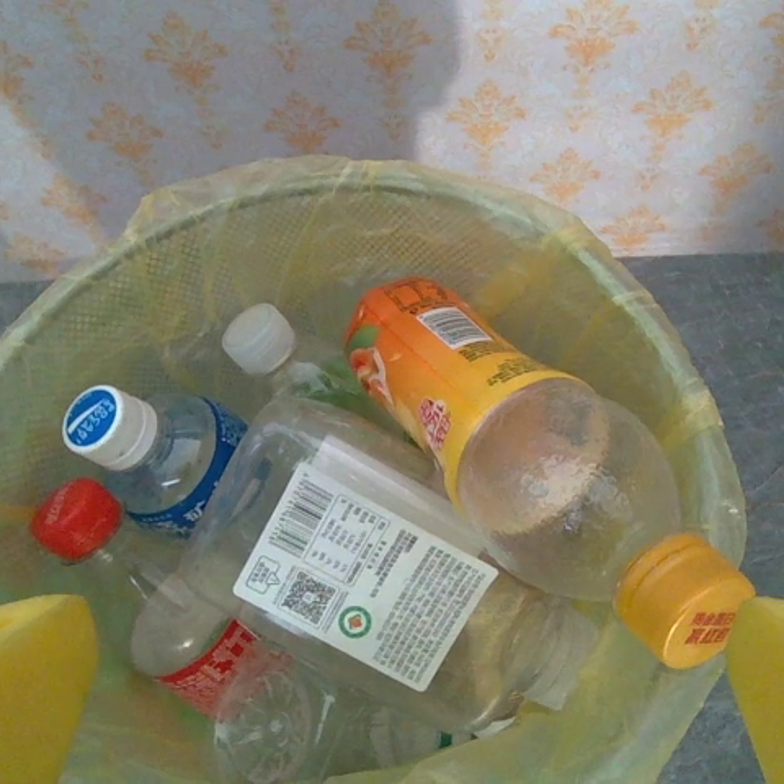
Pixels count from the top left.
Input: aligned with the orange-capped juice bottle at (561, 477) within 3.4 centimeters?
Output: nope
Input: Which way, and how far, should the hand shift sideways to be centered on the bin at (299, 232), in centimeters?
Output: I'd say 5.1 centimeters to the left.
Input: What's the sideways correction so the jaws line up with the Pocari Sweat bottle at (165, 448), in centimeters?
Output: Roughly 10.6 centimeters to the left for the Pocari Sweat bottle at (165, 448).
Input: Determine if the end effector, advanced 40 centimeters along its pointing direction, would still be short of the Pocari Sweat bottle at (165, 448).
Output: nope
